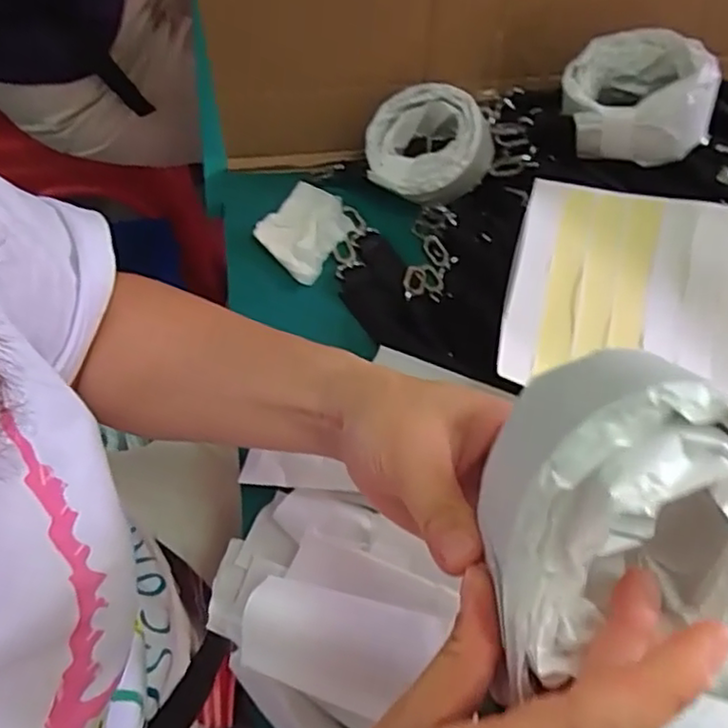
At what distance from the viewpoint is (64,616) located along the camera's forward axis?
0.252 meters

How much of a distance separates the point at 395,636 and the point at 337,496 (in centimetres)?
9.8

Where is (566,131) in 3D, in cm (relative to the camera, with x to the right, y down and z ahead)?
(15.2, -17.4, 49.1)

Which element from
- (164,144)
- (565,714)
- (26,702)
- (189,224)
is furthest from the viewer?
(189,224)

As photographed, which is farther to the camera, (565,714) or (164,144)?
(164,144)

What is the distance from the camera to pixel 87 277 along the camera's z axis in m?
0.338

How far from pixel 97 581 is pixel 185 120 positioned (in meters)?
0.669

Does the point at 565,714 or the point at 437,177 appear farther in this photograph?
the point at 437,177

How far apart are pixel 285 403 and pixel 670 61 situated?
1.249 ft

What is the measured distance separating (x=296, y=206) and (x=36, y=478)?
0.348m

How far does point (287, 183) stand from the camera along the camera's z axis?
1.846 feet

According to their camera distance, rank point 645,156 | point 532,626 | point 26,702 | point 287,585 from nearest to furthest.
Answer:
point 532,626 → point 26,702 → point 287,585 → point 645,156

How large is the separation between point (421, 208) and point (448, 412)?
324 millimetres

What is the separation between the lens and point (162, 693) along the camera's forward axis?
0.420m

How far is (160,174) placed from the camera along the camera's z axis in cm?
94.7

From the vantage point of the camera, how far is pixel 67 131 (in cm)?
80.9

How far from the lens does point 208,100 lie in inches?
21.39

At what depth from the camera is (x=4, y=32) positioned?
0.726m

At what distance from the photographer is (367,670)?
1.036 ft

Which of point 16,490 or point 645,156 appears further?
point 645,156

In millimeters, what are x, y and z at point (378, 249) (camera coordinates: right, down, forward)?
(12, -93, 530)

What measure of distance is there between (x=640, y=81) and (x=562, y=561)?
43.5 centimetres

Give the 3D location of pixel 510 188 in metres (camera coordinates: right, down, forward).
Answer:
(0.119, -0.143, 0.533)
